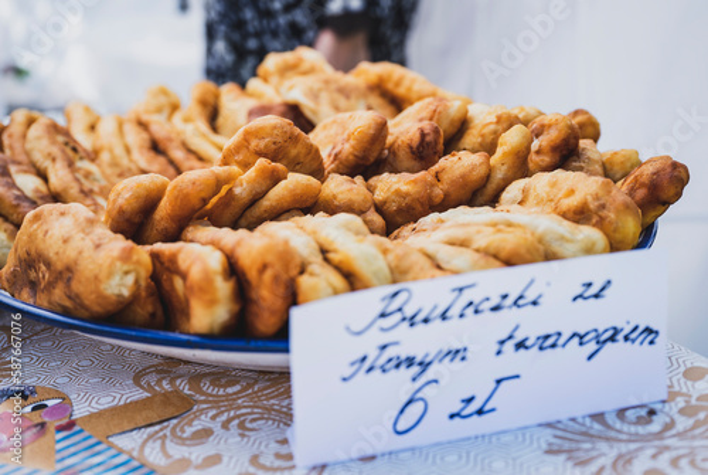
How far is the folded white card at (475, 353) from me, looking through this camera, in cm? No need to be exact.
The folded white card at (475, 353) sits about 49 centimeters away.
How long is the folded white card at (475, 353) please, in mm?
Approximately 197 millimeters.
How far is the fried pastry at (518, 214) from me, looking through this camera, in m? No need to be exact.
It's 0.53 meters away.
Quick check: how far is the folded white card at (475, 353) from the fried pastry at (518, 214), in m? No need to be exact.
Around 0.09 meters.
